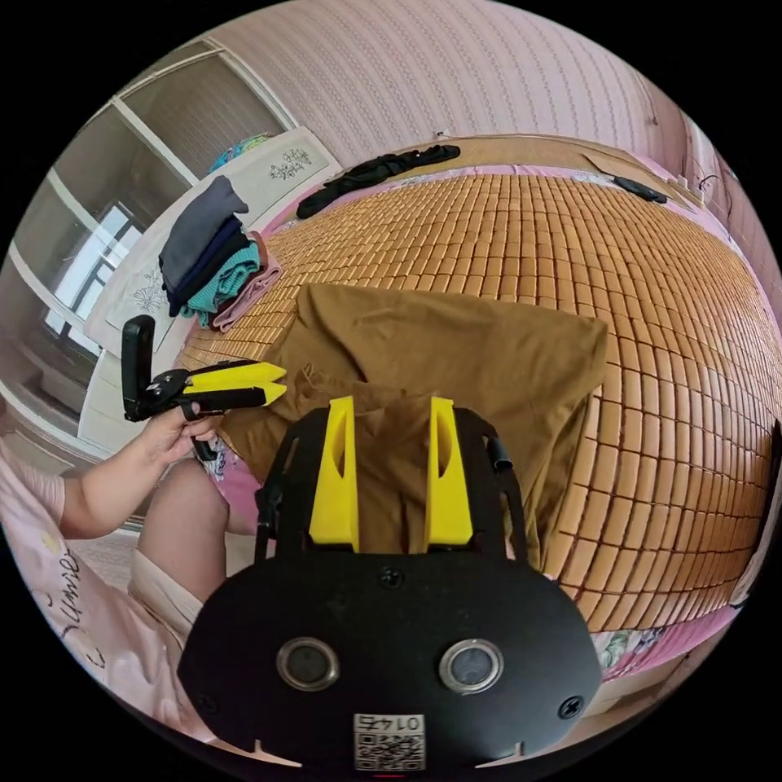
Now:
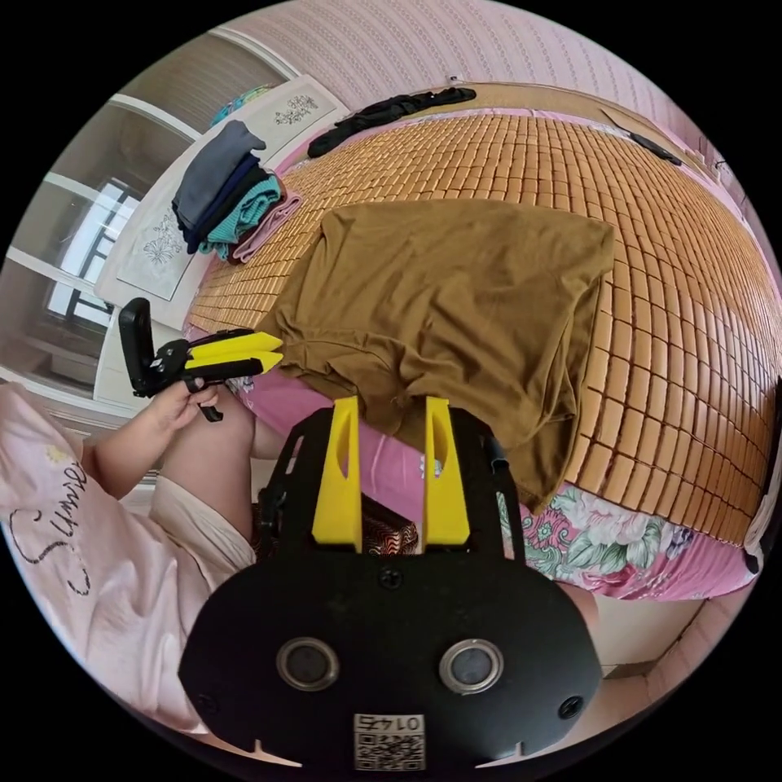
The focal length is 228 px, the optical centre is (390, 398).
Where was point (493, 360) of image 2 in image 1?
hidden
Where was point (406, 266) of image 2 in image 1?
[371, 381]
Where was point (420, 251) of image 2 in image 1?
[386, 362]
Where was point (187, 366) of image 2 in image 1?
moved
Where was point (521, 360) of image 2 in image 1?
hidden
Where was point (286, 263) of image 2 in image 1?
[259, 346]
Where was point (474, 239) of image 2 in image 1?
[445, 350]
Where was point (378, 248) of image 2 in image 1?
[344, 351]
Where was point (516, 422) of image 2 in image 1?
hidden
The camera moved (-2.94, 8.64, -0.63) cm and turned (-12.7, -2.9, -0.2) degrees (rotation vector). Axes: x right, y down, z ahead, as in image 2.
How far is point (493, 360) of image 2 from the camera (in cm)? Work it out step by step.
Match in image 1: hidden, so can't triangulate
Estimated depth ≈ 19.4 cm
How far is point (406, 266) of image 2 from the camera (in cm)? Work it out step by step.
Match in image 1: (371, 381)
Lens distortion: too large to triangulate
Estimated depth ≈ 25.3 cm
